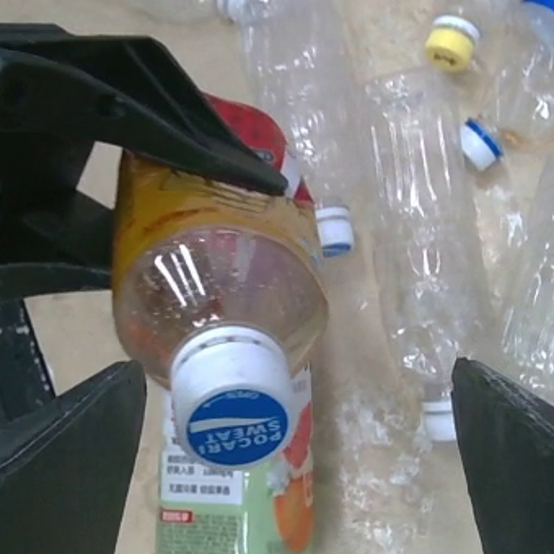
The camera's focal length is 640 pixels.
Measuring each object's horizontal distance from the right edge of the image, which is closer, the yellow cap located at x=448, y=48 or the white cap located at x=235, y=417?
the yellow cap

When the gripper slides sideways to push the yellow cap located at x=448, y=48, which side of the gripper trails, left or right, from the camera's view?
left

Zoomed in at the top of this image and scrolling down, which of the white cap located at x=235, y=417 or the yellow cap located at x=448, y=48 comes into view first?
the yellow cap

